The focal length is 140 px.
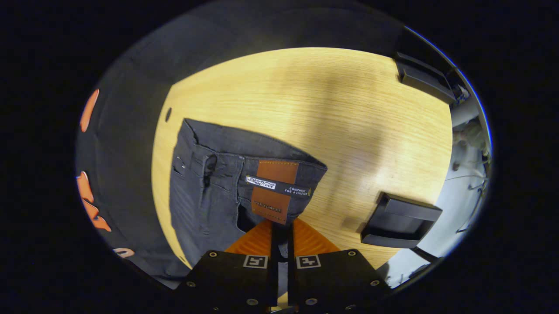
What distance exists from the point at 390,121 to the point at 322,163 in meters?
0.090

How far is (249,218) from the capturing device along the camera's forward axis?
0.150 meters

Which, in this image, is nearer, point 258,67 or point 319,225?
point 319,225

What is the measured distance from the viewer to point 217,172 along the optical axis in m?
0.174

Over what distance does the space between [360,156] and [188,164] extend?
0.267m

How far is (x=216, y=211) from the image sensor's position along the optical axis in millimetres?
176

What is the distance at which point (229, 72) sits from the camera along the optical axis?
0.205 meters

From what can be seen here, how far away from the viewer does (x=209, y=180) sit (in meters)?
0.179

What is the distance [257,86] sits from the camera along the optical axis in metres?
0.173

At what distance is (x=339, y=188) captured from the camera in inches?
4.95

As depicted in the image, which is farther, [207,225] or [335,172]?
[207,225]

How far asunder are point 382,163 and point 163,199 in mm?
551

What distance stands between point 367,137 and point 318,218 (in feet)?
0.349

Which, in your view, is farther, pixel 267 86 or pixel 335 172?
pixel 267 86

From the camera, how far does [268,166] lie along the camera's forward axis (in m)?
0.127

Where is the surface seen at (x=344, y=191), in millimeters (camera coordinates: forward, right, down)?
(123, 62, 34)

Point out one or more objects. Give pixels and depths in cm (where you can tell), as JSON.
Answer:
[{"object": "table", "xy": [341, 109], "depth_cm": 12.6}, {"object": "waist", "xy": [244, 174]}, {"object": "black box", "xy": [399, 222]}]

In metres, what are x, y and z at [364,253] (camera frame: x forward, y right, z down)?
(0.105, 0.098, 0.122)
